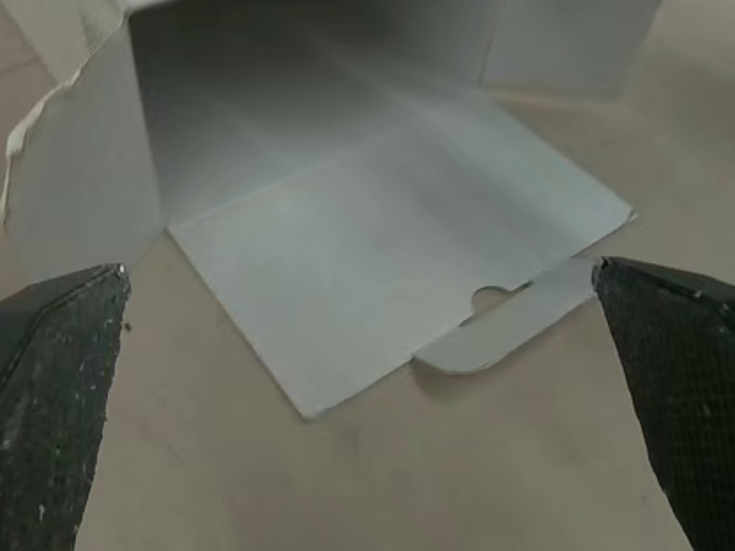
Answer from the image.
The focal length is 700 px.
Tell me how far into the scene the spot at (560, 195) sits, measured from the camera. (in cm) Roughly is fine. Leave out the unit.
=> 25
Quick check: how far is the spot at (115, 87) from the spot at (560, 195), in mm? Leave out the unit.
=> 156
